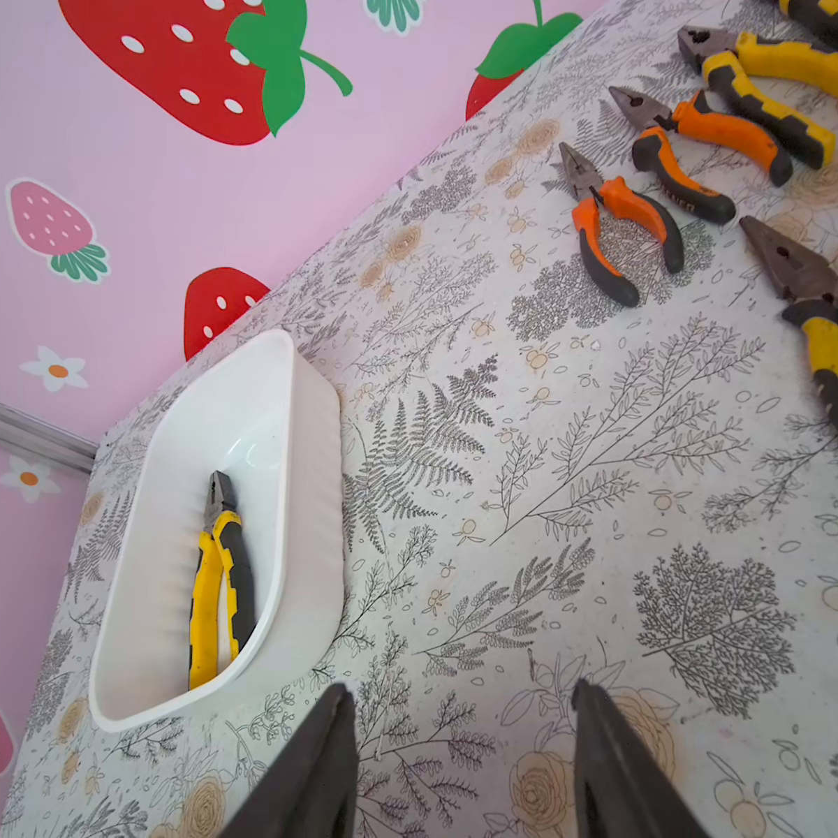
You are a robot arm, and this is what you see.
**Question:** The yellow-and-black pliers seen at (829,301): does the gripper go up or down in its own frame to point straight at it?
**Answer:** Up

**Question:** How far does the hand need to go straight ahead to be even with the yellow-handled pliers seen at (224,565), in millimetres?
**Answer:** 195 millimetres

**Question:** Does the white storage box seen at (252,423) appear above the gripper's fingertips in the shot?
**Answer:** Yes

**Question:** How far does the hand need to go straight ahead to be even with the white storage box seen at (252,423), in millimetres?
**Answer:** 309 millimetres

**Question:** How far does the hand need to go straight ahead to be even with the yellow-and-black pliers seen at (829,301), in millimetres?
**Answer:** 152 millimetres

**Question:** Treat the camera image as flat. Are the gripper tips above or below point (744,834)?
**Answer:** Above

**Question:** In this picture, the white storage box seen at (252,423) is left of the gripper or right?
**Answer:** Left

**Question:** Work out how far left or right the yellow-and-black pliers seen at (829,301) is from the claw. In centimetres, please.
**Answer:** Right by 16 centimetres

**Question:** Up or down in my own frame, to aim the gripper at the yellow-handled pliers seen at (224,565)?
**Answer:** Down

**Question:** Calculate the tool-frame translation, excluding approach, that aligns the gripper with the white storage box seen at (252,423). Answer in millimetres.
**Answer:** Left by 196 millimetres; down by 90 millimetres

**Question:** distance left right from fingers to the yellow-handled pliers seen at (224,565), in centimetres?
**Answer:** Left by 18 centimetres

